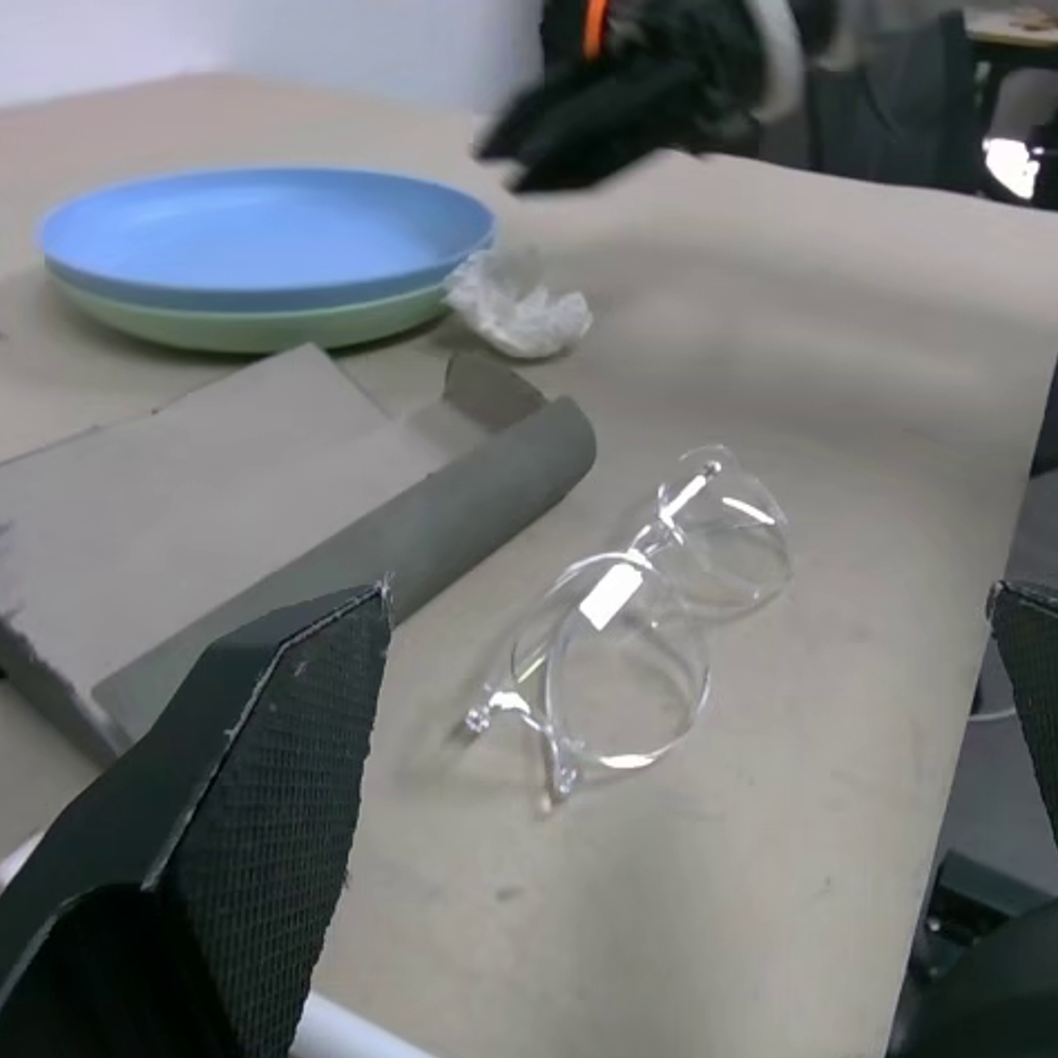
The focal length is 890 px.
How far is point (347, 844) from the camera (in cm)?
8.6
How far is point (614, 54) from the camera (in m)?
0.340
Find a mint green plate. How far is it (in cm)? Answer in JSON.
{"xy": [344, 324], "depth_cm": 36.1}
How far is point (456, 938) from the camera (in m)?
0.168
